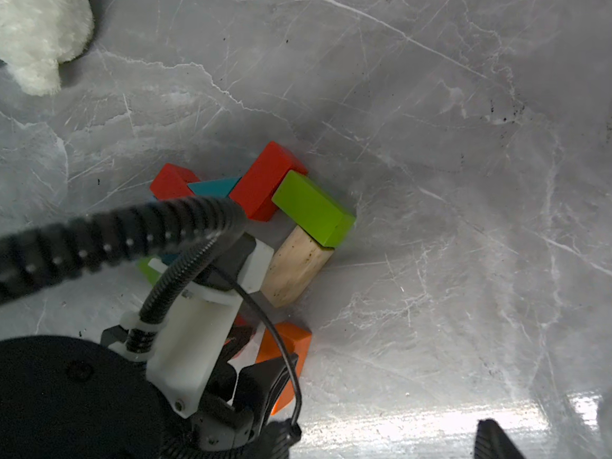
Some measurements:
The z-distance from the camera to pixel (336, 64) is 12.6 in.
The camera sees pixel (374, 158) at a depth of 11.7 in.
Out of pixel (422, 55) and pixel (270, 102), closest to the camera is pixel (422, 55).
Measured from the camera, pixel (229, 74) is 14.5 in away.
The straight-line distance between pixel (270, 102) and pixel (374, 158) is 4.6 in.
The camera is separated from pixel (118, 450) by 4.4 in.
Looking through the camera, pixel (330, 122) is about 12.5 in away.
